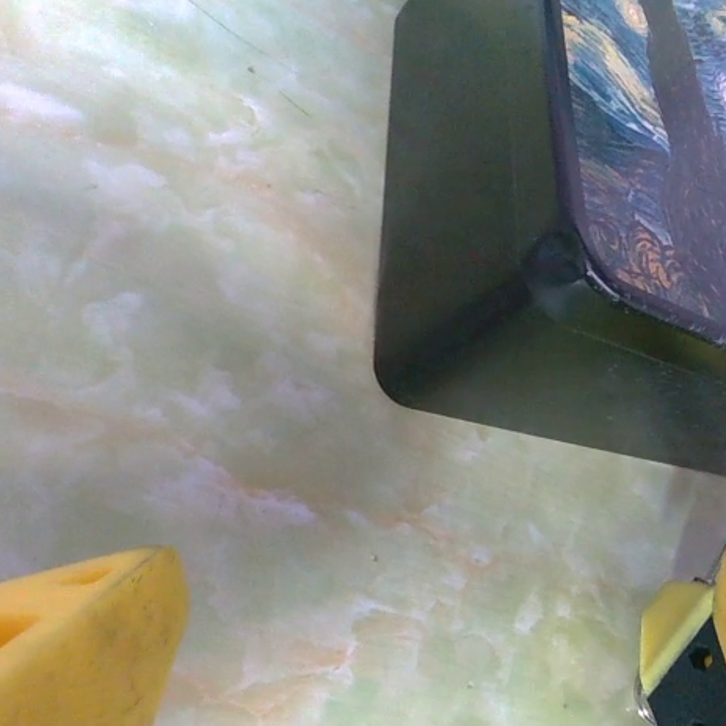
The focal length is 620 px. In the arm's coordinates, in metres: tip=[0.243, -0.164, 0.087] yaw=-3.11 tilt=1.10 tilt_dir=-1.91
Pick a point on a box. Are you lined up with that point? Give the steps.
Box: at (474, 209)
Spot straight below the gripper: (274, 582)
Gap right in the picture ≈ 0.019 m
Gap up in the picture ≈ 0.086 m
Picture right, in the arm's axes = (cos(yaw), sin(yaw)) = (cos(-3.11), sin(-3.11)) = (-1.000, -0.032)
Picture up, in the arm's axes = (-sin(yaw), cos(yaw)) = (0.032, -1.000)
Move = gap right * picture right + gap up * picture up = 0.019 * (-1.000, -0.032) + 0.086 * (0.032, -1.000) = (-0.016, -0.087) m
New position = tip + move = (0.243, -0.164) + (-0.016, -0.087) = (0.227, -0.251) m
Length of the move = sqrt((-0.016)^2 + (-0.087)^2) = 0.088 m
Lined up (within 0.02 m)? 0.088 >= 0.02, so no
